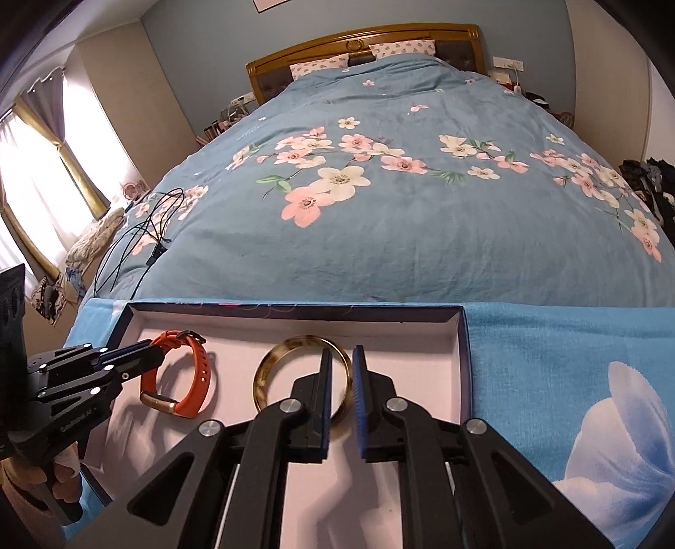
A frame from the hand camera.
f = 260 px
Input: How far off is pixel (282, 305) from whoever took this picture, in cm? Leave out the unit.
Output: 14.9
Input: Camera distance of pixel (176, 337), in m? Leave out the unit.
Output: 0.163
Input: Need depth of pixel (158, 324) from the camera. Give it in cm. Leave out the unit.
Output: 20.8
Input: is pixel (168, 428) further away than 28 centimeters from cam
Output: nope
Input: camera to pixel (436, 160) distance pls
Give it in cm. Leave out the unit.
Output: 43.4
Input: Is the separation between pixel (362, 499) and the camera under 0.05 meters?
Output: nope
